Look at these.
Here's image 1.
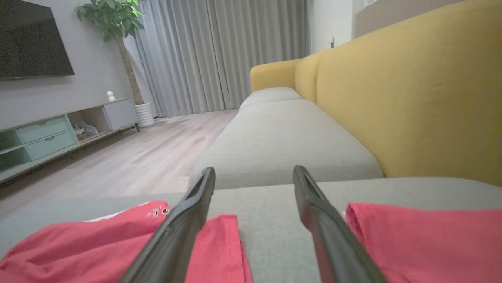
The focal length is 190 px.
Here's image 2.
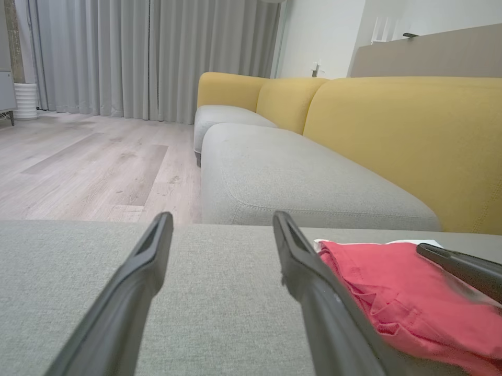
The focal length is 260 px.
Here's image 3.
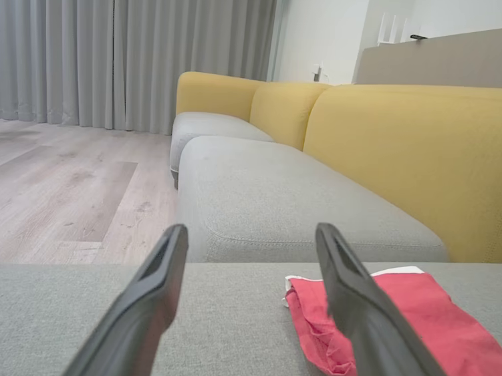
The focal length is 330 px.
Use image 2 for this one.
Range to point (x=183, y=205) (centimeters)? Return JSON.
{"value_cm": 119}

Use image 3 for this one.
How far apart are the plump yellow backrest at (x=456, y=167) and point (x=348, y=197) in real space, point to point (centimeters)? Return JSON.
{"value_cm": 26}

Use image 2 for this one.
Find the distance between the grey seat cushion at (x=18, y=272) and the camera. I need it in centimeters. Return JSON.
{"value_cm": 21}

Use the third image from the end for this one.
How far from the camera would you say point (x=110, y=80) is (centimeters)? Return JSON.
{"value_cm": 273}

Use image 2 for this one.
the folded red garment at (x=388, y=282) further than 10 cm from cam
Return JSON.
{"value": true}

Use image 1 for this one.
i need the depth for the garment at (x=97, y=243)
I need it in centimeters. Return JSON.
{"value_cm": 23}

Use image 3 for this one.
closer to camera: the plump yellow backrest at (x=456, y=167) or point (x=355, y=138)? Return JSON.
{"value": "plump yellow backrest at (x=456, y=167)"}

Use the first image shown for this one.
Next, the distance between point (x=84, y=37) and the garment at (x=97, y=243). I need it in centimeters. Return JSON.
{"value_cm": 328}

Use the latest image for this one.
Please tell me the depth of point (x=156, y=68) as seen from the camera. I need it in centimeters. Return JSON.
{"value_cm": 331}

